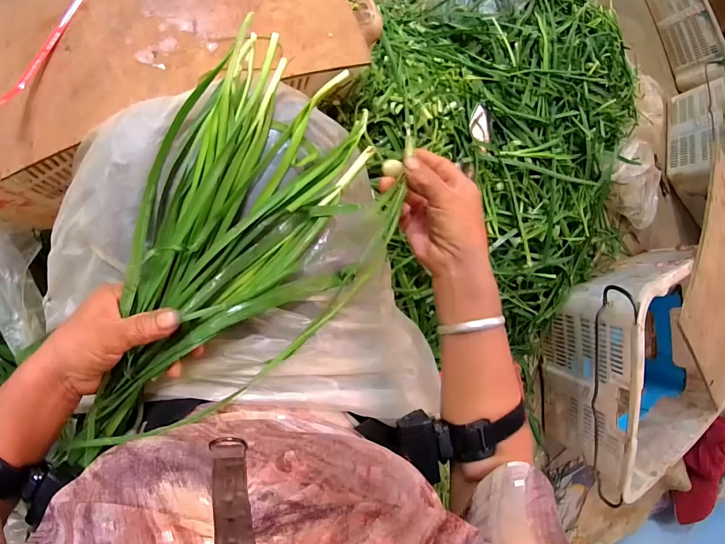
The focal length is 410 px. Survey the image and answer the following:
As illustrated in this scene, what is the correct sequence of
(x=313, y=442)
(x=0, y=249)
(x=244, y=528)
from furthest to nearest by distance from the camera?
(x=0, y=249), (x=313, y=442), (x=244, y=528)

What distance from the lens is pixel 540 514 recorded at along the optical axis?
8.79 inches

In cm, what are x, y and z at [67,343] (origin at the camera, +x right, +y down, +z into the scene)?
(-20.3, 4.9, 22.5)

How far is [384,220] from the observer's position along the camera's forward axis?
355 mm

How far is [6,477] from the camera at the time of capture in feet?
0.62

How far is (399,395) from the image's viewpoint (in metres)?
0.39

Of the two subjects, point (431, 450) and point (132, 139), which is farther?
point (431, 450)

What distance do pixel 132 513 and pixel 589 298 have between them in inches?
34.99

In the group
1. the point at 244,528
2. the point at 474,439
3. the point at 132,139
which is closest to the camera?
the point at 244,528

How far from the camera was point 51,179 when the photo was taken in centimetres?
39.4

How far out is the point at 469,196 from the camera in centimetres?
34.3

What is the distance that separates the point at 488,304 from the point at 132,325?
0.28 metres

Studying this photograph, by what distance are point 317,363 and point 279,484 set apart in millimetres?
143

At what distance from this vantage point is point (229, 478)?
0.20 m

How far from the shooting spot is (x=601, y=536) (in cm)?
107.8

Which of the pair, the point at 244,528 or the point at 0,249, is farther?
the point at 0,249

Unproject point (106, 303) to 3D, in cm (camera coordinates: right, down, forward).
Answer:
(-19.1, 2.2, 26.1)

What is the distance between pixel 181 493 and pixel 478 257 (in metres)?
0.28

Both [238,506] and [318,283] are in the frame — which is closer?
[238,506]

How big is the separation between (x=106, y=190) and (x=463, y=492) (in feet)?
1.36

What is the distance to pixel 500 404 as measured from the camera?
0.33 m

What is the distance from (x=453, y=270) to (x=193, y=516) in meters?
0.26

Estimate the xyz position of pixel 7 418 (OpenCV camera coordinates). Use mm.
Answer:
(-257, 109, 200)
